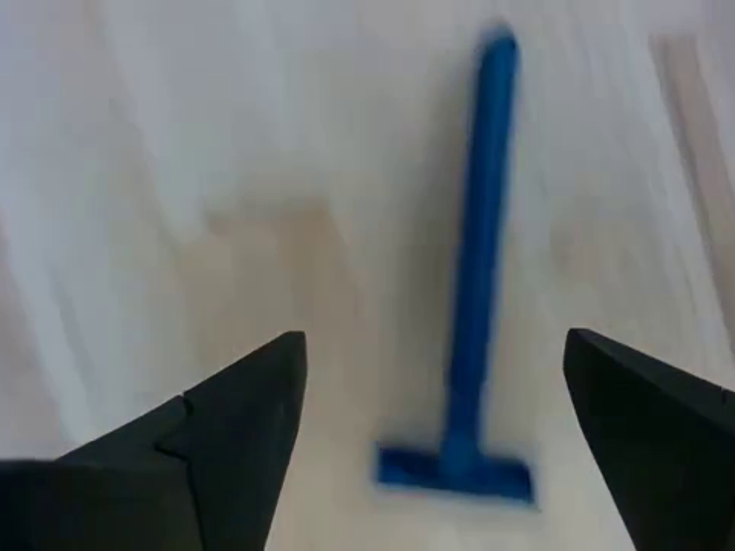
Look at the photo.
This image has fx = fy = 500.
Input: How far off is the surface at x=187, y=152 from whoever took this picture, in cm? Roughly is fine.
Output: 14 cm.
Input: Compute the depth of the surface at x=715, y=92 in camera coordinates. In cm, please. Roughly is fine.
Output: 12 cm.
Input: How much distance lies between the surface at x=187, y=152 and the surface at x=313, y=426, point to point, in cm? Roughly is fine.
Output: 8 cm.
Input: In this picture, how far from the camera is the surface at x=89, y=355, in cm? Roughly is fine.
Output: 14 cm.
